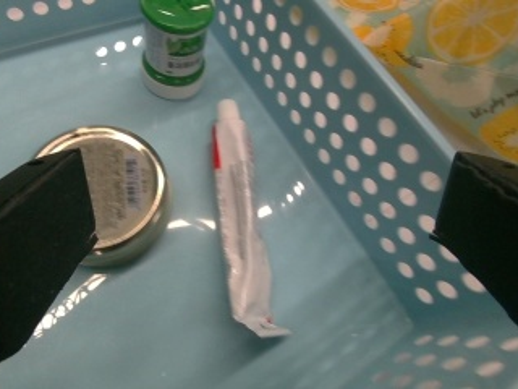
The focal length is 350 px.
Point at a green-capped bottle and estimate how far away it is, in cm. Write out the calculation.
Position in the image: (175, 44)
Edge pixels: (143, 49), (203, 49)
Size in the image = 203 - 143 = 60 px
True size ~ 3.5 cm
Depth = focal length * true size / size in the image = 350 * 3.5 / 60 = 20.4 cm
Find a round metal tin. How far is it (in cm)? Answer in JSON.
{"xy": [118, 190], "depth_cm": 16.9}
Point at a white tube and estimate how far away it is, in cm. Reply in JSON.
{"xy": [242, 235], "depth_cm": 17.3}
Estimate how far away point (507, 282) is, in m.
0.07
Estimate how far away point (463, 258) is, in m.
0.08
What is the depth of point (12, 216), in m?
0.06
